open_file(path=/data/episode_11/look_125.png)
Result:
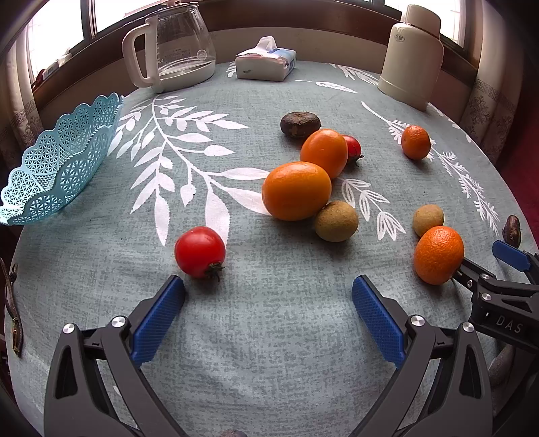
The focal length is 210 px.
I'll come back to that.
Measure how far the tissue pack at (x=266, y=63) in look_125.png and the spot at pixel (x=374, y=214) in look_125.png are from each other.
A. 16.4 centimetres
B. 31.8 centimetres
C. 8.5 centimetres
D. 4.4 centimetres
B
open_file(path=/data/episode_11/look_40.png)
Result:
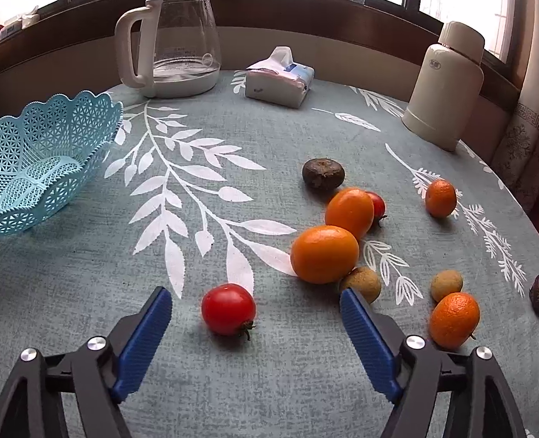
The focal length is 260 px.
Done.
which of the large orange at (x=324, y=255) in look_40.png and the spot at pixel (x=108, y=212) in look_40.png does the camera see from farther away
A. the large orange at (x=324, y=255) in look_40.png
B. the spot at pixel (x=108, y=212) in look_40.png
B
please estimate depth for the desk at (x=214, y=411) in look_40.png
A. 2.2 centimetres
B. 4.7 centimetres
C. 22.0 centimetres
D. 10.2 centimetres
D
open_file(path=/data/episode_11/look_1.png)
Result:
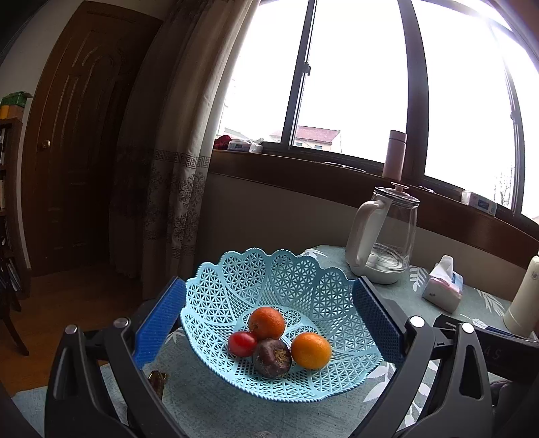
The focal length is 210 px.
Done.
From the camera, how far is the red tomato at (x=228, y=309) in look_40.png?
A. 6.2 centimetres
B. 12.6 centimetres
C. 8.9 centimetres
B
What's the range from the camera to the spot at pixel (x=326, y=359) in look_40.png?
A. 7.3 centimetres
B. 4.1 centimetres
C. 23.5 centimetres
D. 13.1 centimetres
D
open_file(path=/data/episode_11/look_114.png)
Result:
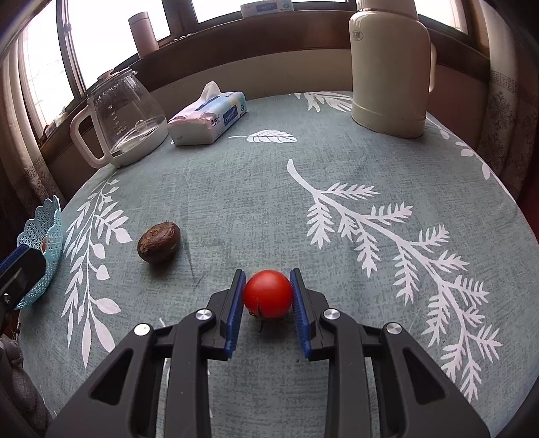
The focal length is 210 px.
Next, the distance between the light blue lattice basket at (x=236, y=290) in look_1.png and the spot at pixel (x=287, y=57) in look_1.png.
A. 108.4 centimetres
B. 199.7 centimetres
A
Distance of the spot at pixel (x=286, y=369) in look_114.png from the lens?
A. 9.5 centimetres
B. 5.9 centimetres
A
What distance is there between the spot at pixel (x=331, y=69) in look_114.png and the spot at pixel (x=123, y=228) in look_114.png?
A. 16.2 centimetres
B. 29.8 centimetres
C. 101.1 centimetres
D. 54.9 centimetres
D
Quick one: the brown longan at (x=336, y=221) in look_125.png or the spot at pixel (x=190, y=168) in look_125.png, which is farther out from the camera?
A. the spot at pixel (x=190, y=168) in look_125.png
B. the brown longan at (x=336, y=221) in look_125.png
A
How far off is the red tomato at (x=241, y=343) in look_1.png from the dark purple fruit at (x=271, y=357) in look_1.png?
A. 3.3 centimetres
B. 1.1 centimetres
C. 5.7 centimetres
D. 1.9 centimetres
A
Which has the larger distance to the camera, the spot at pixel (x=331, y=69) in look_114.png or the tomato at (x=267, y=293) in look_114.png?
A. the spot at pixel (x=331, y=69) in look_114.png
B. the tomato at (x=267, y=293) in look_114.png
A
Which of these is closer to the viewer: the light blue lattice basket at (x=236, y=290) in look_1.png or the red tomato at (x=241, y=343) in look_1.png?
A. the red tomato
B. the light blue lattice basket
A
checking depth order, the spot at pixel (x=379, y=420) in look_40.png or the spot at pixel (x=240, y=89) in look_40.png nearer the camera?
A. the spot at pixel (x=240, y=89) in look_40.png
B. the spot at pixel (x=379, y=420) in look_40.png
B
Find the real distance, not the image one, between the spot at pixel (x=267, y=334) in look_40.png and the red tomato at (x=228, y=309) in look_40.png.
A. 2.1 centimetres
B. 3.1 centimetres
B
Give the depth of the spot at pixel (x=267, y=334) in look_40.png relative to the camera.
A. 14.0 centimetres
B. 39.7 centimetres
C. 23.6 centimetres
A
